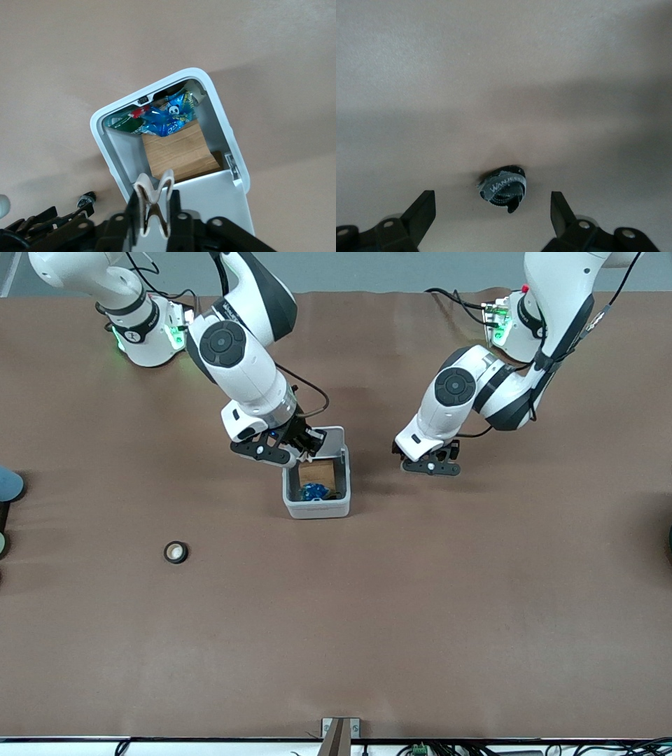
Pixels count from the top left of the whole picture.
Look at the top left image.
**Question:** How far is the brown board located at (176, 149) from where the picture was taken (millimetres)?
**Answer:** It's 243 millimetres away.

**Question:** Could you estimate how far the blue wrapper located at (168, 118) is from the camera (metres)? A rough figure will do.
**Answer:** About 0.24 metres from the camera.

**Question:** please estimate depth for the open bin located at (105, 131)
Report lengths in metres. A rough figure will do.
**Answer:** 0.24 metres.

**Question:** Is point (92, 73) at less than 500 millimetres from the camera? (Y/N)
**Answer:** Y

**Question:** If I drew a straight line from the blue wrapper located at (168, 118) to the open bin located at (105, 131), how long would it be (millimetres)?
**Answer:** Estimated: 77 millimetres.

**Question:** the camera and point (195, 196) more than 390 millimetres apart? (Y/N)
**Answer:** N

